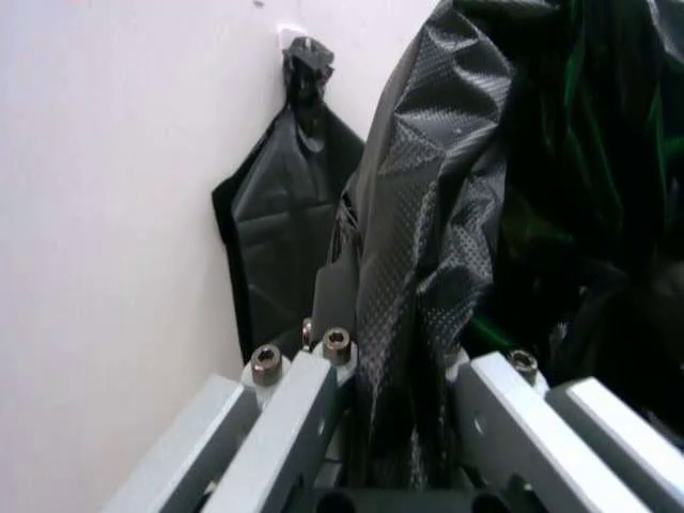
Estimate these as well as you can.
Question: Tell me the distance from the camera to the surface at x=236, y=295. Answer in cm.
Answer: approximately 44.2 cm

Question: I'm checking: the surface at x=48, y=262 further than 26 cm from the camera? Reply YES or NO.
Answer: YES

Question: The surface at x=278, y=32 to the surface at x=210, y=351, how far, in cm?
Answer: approximately 35.4 cm

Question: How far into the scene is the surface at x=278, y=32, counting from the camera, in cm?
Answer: approximately 51.2 cm

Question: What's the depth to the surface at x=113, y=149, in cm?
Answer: approximately 37.6 cm

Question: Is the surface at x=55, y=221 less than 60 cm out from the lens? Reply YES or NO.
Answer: YES

